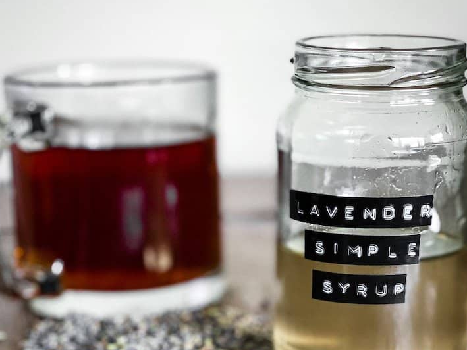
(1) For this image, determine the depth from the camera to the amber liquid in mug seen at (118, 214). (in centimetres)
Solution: Approximately 43.4 cm.
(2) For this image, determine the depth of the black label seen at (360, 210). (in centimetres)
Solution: Approximately 35.9 cm.
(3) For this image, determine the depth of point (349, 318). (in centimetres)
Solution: Approximately 36.8 cm.
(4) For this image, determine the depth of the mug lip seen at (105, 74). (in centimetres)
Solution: Approximately 46.9 cm.
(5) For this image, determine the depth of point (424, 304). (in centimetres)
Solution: Approximately 36.8 cm.
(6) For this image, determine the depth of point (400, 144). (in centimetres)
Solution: Approximately 36.0 cm.
